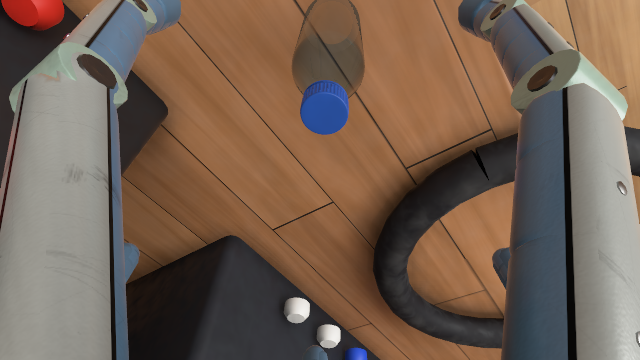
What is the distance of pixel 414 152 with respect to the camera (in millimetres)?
495

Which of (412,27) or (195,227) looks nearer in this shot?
(412,27)

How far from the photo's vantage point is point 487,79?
0.426m

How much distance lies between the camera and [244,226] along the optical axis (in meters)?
0.604

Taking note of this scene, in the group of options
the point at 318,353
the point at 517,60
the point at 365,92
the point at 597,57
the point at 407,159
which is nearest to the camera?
the point at 517,60

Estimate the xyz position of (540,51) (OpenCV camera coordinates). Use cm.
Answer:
(4.5, -2.6, 7.5)

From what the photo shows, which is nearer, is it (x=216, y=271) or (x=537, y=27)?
(x=537, y=27)

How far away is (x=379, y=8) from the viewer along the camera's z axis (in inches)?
15.11

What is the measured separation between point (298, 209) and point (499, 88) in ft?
1.056

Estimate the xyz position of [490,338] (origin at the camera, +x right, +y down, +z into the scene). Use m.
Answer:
(0.322, 0.300, 0.694)

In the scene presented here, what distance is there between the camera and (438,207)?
48.3 centimetres

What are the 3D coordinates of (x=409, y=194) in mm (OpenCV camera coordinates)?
(125, 20, 511)

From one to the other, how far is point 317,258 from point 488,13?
1.870 ft

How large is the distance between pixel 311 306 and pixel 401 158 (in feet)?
1.227

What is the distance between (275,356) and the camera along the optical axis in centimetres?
57.5

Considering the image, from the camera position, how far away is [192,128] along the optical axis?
48.9 centimetres

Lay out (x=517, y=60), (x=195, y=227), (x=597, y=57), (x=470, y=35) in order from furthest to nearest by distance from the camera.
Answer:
(x=597, y=57) → (x=195, y=227) → (x=470, y=35) → (x=517, y=60)

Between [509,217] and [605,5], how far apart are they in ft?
3.244

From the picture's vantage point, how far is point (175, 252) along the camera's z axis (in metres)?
0.656

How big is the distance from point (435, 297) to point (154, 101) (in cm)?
58.9

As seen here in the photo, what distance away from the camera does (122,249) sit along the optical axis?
0.172 feet

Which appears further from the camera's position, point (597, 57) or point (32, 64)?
point (597, 57)

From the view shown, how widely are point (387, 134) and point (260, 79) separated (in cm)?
17.5
